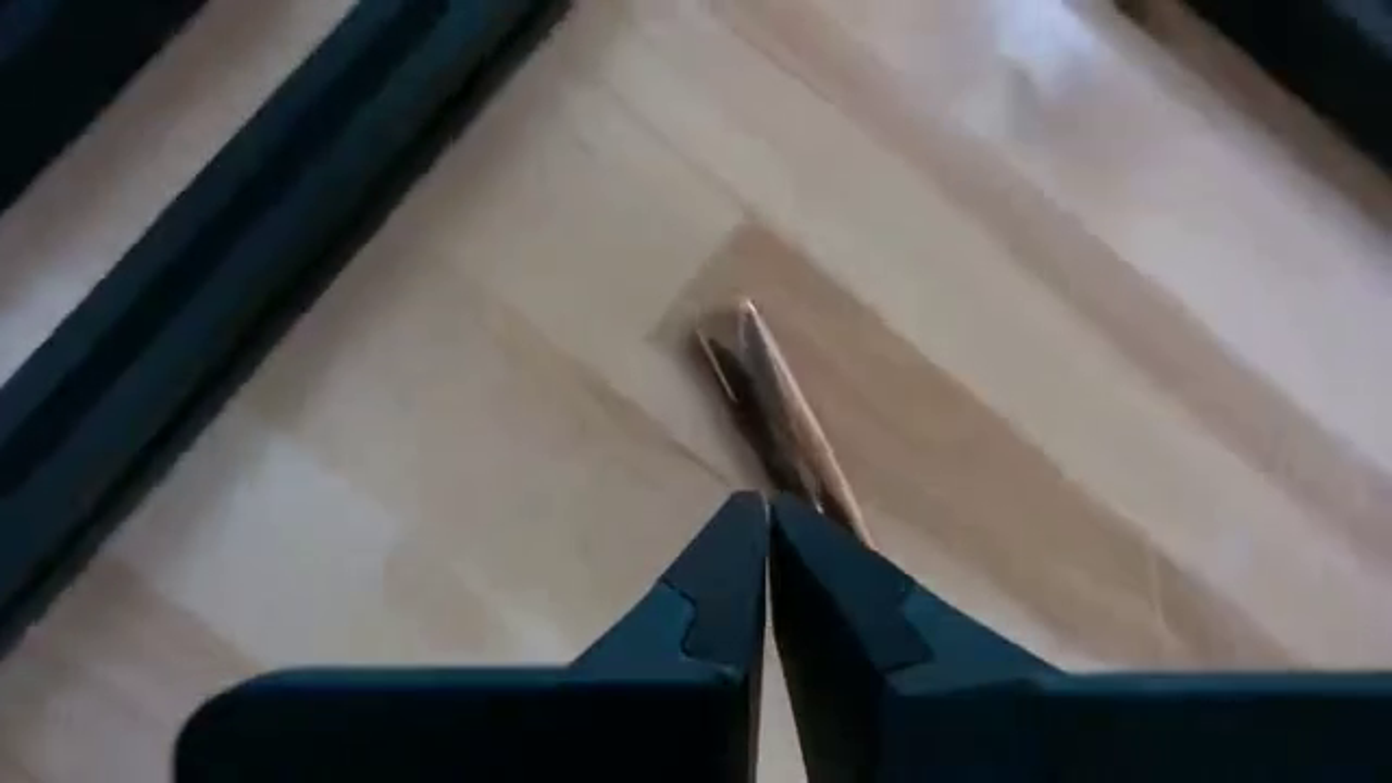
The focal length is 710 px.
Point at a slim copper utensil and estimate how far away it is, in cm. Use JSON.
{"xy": [762, 390], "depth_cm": 14.7}
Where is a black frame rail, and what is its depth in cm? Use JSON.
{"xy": [118, 390], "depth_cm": 11.6}
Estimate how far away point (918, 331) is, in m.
0.152
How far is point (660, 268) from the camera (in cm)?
14.6
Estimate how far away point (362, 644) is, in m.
0.136
